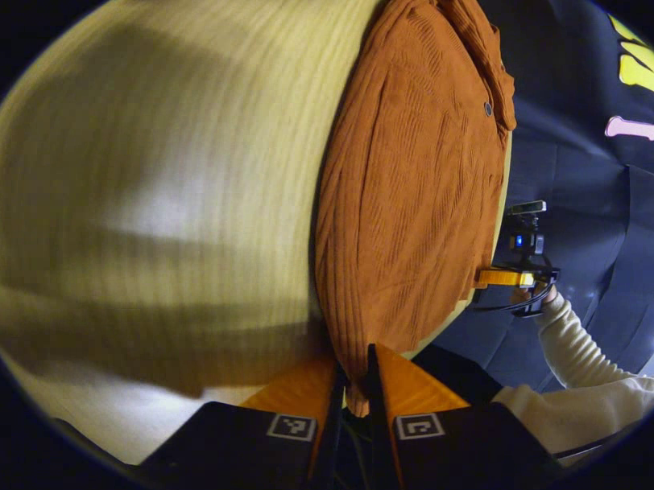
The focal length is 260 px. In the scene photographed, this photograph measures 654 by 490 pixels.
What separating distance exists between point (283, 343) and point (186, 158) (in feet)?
0.333

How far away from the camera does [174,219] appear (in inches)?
3.02

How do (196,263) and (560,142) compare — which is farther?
(560,142)

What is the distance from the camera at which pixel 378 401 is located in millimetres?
83

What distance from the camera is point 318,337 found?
0.132 meters

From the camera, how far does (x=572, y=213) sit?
603 mm

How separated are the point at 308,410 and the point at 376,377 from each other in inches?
1.44

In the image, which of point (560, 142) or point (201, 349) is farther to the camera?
point (560, 142)

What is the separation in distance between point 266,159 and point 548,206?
1.041 m

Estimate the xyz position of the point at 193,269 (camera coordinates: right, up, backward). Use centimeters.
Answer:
(-4.9, -1.0, -8.6)

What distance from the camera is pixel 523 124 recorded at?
49.7 centimetres

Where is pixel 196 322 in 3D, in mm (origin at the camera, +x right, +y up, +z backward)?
(-53, -34, -90)

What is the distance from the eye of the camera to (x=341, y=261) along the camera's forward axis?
0.115 metres

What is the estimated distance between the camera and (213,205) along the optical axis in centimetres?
8.5

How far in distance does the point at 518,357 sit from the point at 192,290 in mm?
1167

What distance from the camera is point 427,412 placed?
6.9cm

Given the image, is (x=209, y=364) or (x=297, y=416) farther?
(x=209, y=364)

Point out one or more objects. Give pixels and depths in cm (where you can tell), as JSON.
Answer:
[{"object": "orange-brown ribbed garment", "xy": [407, 189]}, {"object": "pale wooden table", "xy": [165, 173], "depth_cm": 7.0}, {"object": "black booth wall", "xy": [592, 215]}]
